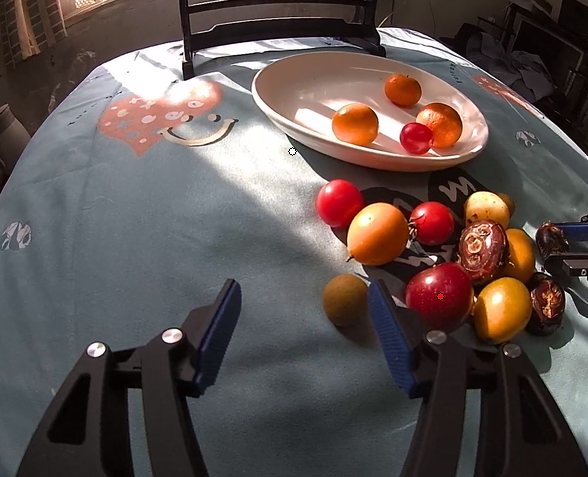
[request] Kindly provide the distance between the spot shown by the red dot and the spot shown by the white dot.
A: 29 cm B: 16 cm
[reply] B: 16 cm
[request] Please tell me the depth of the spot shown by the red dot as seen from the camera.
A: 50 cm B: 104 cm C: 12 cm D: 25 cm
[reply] C: 12 cm
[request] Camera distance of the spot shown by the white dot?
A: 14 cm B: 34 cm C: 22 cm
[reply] C: 22 cm
